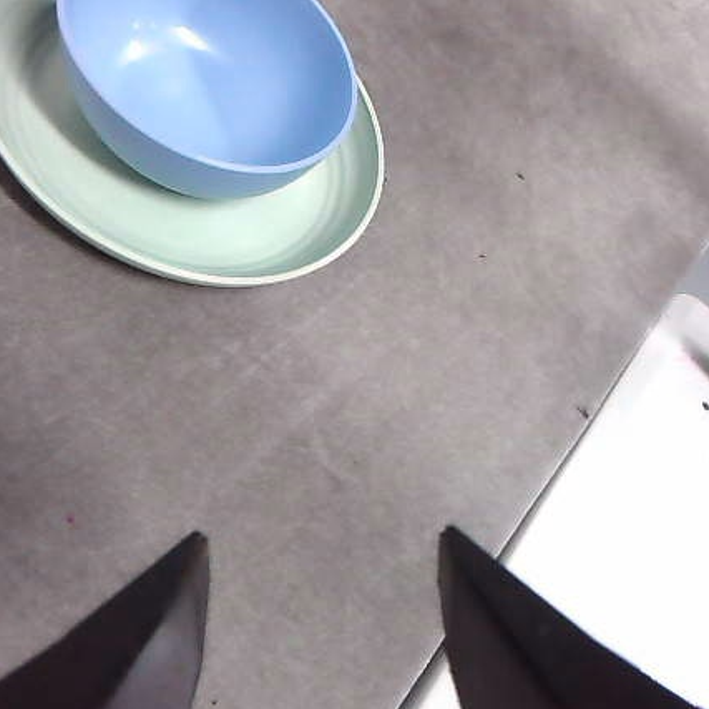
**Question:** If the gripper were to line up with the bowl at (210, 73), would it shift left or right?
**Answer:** left

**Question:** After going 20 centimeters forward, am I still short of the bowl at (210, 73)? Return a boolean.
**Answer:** true

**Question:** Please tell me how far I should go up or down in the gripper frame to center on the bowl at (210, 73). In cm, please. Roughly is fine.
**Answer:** 8 up

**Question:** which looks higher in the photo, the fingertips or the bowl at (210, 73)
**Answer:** the bowl at (210, 73)

